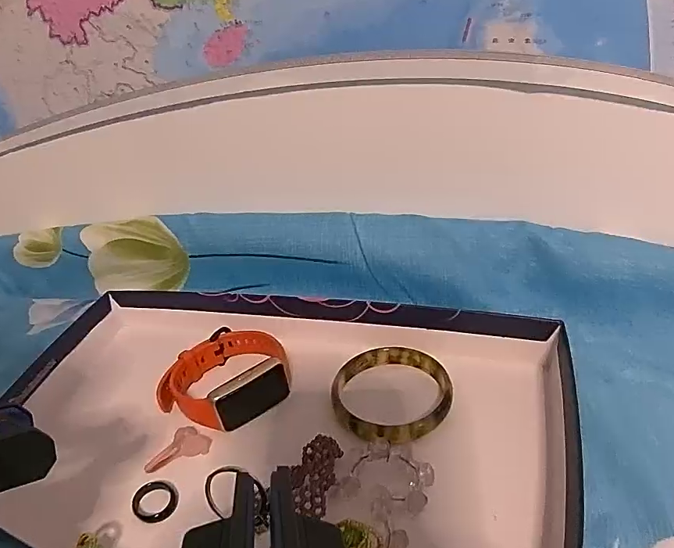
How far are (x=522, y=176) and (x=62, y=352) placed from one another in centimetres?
32.2

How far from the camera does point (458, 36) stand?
10.40 inches

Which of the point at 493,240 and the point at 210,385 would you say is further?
the point at 493,240

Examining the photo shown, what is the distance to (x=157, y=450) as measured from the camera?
0.719 ft

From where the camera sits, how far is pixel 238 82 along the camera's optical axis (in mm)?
320

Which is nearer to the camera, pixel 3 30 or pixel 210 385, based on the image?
pixel 210 385

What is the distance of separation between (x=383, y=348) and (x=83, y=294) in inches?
12.62

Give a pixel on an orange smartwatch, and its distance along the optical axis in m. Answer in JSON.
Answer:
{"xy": [228, 385], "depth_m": 0.223}

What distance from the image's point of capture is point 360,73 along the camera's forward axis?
0.295m

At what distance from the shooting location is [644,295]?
27.2 centimetres

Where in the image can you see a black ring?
(155, 502)

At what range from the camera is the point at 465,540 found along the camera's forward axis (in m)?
0.165

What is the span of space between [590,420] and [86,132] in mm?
433

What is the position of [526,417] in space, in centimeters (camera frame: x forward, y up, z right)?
(21.7, -6.6, 9.6)

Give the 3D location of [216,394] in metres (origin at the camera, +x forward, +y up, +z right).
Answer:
(0.219, -0.057, -0.057)

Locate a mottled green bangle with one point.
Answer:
[392,404]

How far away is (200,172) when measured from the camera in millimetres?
366

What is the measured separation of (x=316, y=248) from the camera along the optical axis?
1.118ft

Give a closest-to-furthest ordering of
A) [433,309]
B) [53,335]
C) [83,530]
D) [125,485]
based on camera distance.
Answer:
[83,530], [125,485], [433,309], [53,335]

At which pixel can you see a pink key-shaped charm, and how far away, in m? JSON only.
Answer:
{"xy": [181, 447], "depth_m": 0.215}

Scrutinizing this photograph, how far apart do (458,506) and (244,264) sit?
0.243 m

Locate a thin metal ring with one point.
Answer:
(222, 488)
